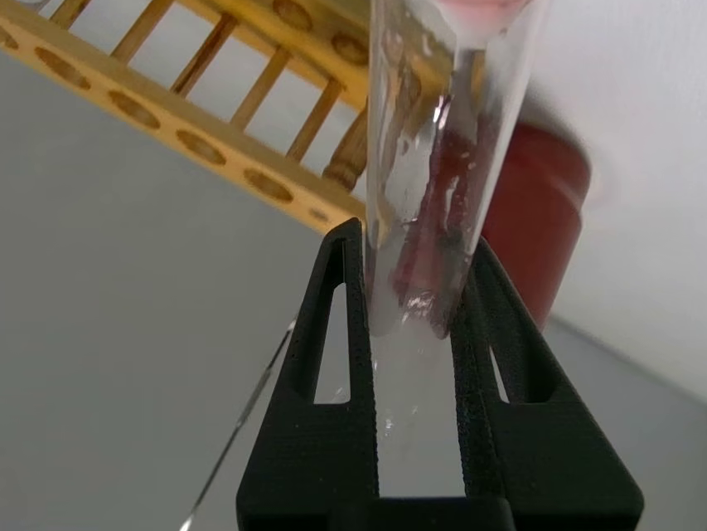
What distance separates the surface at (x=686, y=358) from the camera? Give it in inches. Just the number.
16.4

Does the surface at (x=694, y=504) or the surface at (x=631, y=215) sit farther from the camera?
surface at (x=694, y=504)

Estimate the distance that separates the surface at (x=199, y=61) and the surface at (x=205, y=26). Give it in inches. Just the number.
2.9

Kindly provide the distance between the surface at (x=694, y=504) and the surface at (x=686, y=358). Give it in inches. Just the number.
6.6

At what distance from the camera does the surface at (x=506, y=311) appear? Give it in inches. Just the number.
4.0

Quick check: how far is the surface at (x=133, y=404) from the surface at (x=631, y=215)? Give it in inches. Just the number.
13.8

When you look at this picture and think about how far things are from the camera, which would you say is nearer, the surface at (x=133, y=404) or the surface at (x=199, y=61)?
surface at (x=199, y=61)

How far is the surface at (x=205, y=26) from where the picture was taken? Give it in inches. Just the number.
11.8

